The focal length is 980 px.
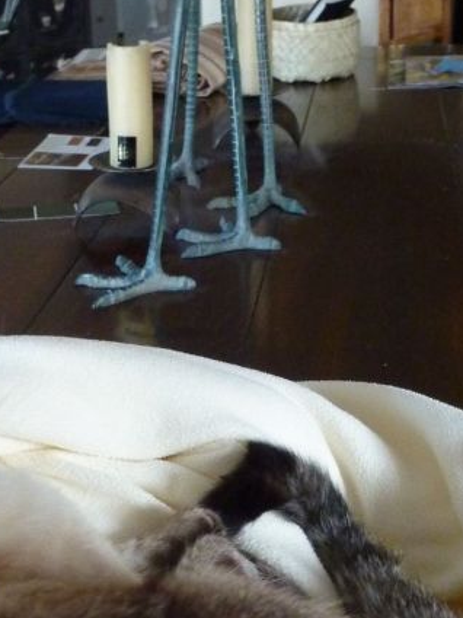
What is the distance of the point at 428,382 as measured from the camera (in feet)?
3.12

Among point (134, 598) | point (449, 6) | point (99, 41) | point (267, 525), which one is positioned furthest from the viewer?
point (99, 41)

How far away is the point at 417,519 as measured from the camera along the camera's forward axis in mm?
774

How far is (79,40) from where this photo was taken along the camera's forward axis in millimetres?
4286

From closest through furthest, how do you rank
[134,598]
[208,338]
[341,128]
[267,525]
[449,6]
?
[134,598] < [267,525] < [208,338] < [341,128] < [449,6]

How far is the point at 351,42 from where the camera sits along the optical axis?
2.07 metres

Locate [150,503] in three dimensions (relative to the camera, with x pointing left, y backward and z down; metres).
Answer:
(0.06, -0.75, 0.15)

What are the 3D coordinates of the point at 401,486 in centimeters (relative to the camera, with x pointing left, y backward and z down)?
(-13, -78, 14)

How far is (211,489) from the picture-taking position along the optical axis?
2.48ft

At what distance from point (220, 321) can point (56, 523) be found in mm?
433

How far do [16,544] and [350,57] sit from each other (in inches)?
63.4

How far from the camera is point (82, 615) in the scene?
0.59 metres

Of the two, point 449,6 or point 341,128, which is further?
point 449,6

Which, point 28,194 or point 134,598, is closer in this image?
point 134,598

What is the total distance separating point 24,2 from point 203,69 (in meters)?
2.15

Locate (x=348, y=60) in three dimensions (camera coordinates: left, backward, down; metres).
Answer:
(-0.24, -2.09, -0.51)

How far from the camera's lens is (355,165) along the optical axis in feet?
5.20

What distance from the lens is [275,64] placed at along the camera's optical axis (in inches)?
80.8

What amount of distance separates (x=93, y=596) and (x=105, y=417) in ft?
0.56

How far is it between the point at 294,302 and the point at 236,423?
397 millimetres

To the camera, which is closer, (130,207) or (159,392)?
(159,392)

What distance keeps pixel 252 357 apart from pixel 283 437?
10.8 inches

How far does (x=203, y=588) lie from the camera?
633 mm
